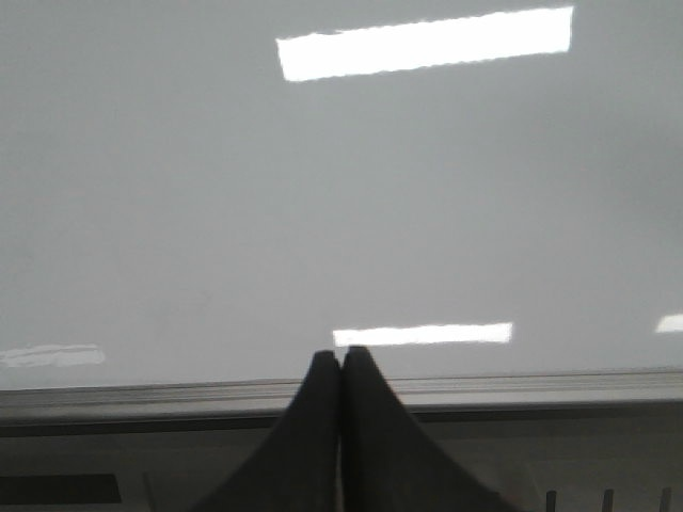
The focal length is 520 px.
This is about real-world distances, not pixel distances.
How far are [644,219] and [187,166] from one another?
0.288m

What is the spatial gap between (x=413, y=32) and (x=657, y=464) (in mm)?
329

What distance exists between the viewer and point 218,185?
0.345 meters

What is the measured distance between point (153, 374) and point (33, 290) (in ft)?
0.327

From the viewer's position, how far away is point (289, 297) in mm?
325

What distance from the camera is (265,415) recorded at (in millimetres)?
311

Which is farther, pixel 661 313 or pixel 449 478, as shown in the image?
pixel 661 313

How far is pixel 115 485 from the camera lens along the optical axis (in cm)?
38.0

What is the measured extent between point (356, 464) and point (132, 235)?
303 mm

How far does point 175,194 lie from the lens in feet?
1.137

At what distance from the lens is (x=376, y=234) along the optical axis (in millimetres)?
328

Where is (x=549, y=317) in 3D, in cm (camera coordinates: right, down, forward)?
(12.0, 4.3, 30.9)

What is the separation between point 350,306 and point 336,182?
8.0cm

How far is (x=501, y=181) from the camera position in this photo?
1.070ft

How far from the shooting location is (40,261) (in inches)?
13.62

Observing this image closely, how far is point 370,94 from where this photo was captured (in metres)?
0.345

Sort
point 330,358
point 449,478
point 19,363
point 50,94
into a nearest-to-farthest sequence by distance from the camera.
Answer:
point 449,478 < point 330,358 < point 19,363 < point 50,94

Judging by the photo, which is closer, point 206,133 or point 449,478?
point 449,478

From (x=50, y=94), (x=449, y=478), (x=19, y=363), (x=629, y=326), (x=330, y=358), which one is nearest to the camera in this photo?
(x=449, y=478)

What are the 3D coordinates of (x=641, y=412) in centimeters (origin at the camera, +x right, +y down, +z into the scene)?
(16.9, 9.6, 30.0)

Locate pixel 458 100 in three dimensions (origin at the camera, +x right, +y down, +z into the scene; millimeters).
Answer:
(73, -93, 338)

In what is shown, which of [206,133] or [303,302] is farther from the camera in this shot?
[206,133]

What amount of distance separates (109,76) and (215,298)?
17.6cm
